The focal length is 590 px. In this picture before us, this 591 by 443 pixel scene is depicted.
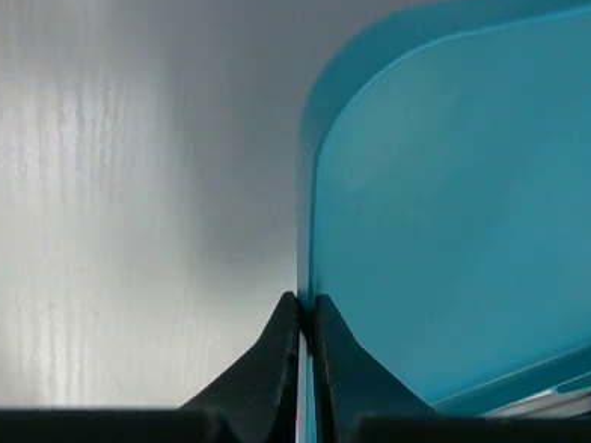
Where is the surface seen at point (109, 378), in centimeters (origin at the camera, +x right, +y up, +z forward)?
(-8.3, -7.0, 26.4)

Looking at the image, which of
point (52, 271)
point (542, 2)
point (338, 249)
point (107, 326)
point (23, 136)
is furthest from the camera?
point (107, 326)

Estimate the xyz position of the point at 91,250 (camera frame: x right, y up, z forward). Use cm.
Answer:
(-7.7, -1.1, 22.6)

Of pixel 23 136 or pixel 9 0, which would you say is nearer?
pixel 9 0

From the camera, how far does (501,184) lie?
0.16 m

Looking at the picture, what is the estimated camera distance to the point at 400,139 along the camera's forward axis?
13.0cm

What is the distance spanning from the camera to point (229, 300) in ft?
0.89

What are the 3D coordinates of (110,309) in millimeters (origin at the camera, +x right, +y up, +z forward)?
(-76, -36, 245)

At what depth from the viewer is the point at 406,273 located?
0.17 m

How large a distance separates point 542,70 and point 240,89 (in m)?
0.12

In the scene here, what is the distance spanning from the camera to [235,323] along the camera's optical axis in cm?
28.1

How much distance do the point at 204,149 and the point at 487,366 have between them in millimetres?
143

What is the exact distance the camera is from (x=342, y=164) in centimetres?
13.0

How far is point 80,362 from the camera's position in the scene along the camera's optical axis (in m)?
0.25

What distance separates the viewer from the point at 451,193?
151 mm

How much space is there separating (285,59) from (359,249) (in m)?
0.10

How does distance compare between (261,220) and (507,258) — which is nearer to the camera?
(507,258)

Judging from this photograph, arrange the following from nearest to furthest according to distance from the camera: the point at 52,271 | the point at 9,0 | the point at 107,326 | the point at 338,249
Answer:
1. the point at 338,249
2. the point at 9,0
3. the point at 52,271
4. the point at 107,326

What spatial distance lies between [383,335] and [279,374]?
105mm

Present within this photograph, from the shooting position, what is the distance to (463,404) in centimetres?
24.5

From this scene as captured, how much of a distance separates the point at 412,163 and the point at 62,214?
134 mm

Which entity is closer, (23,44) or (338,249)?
(338,249)

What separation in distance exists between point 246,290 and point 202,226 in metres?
0.04
